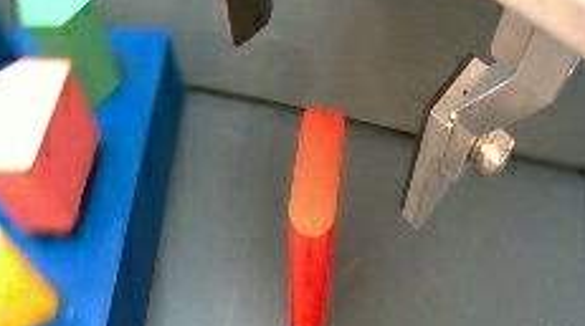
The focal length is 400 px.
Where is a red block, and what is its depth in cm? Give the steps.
Position in the image: (317, 170)
Edges: (290, 223), (333, 228)
Apparent size = √((333 − 290)² + (228 − 223)²) = 43 px
True size ≈ 1.8 cm
Depth = focal length × true size / apparent size = 400 × 1.8 / 43 = 16.7 cm
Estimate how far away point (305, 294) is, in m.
0.20
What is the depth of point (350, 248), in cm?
27.1
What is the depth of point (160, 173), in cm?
27.4
